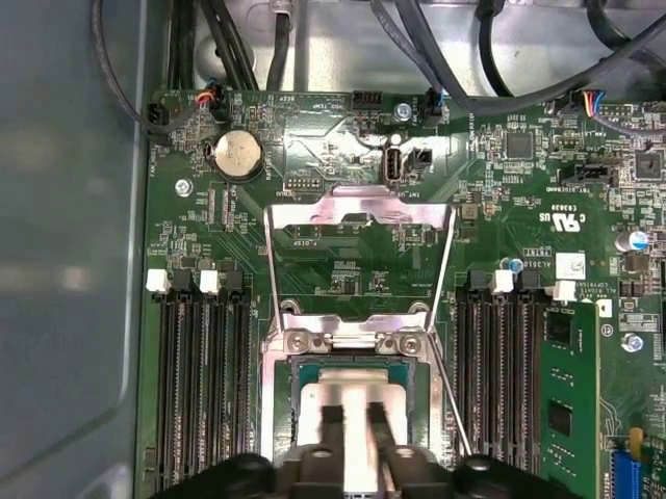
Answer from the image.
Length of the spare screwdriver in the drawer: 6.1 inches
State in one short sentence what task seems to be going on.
A gripper seems to be working on the processor in its open socket.
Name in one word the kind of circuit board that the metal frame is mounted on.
Motherboard
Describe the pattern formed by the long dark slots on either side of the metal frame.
Parallel stripes
Depth reading at the thin locking lever located at (x=456, y=414)? Tell me briefly.
About 6.2 in.
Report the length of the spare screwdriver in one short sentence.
The spare screwdriver is 6.1 inches long.
How far is the surface at (x=459, y=67) from where the picture was taken? Answer in a sentence.
The camera is 7.8 in from the surface at (x=459, y=67).
